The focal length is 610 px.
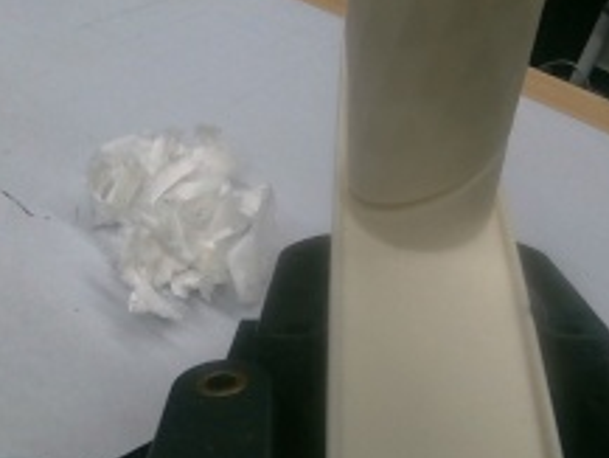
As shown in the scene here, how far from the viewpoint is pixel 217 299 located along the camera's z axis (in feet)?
0.811

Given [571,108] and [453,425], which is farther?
[571,108]

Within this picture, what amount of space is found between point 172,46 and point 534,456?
37.6 centimetres

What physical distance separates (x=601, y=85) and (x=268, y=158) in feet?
5.019

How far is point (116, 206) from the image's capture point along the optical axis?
265mm

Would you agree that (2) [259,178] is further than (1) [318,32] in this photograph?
No

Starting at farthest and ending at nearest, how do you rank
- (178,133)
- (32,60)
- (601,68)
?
(601,68) → (32,60) → (178,133)

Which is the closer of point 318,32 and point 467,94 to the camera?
point 467,94

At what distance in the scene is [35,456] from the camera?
0.190 m

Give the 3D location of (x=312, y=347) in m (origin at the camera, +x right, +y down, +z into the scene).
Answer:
(0.001, 0.016, 0.080)

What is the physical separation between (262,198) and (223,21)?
0.198 metres

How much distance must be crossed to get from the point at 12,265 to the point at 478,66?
0.723 feet

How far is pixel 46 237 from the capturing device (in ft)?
0.856

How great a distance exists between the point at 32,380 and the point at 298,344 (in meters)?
0.162

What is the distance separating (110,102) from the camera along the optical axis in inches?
13.50

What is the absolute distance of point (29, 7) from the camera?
41.2 cm

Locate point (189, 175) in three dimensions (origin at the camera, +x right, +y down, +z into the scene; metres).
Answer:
(-0.049, -0.022, 0.270)

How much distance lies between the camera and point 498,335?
79mm

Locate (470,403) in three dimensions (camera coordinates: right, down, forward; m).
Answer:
(0.021, 0.022, 0.073)

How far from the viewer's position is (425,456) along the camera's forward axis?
0.225 ft

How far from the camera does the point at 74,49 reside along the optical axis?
380 mm

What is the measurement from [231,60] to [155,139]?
0.128 m

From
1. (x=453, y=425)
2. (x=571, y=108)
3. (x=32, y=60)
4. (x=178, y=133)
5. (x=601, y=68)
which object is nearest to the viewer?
(x=453, y=425)
